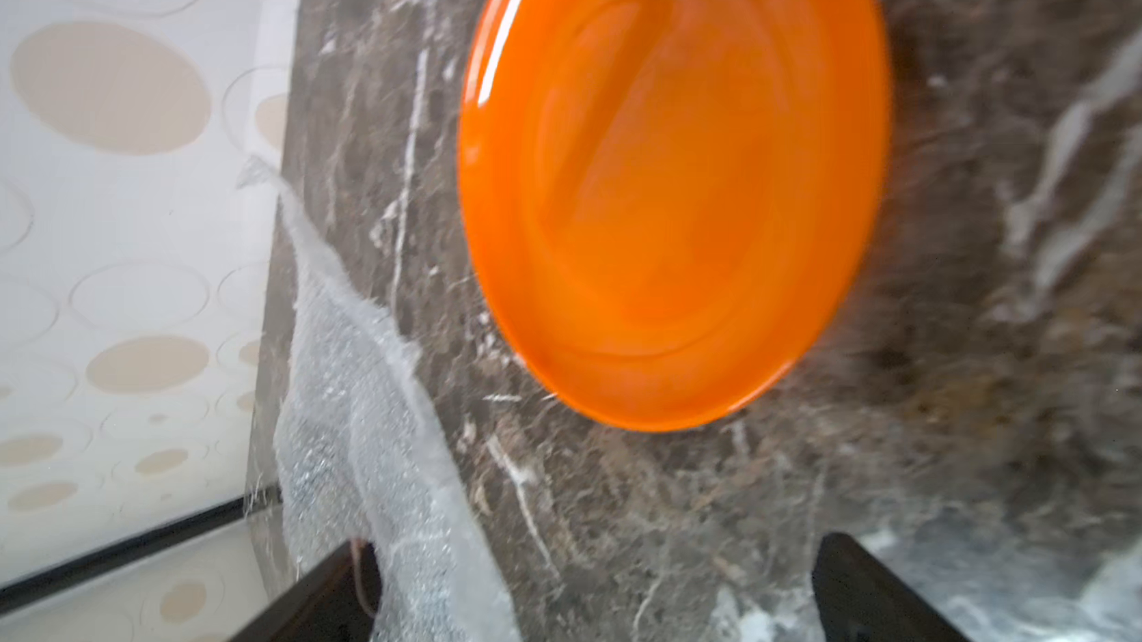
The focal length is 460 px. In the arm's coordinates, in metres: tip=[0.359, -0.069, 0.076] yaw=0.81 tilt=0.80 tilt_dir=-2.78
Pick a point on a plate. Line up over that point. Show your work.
Plate: at (672, 177)
Going straight down, the gripper lands at: (739, 453)
Error right in the image ≈ -0.020 m
Error up in the image ≈ 0.078 m
Image right, in the arm's axes = (cos(yaw), sin(yaw)) = (cos(0.81), sin(0.81)) = (0.689, 0.724)
Image up, in the arm's axes = (-sin(yaw), cos(yaw)) = (-0.724, 0.689)
Move = error right * image right + error up * image up = -0.020 * (0.689, 0.724) + 0.078 * (-0.724, 0.689) = (-0.070, 0.039) m
Target = tip + move = (0.359, -0.069) + (-0.070, 0.039) = (0.289, -0.030) m
Distance to move = sqrt((-0.070)^2 + 0.039^2) = 0.080 m
Lined up before the move (within 0.02 m)? 0.080 >= 0.02, so no
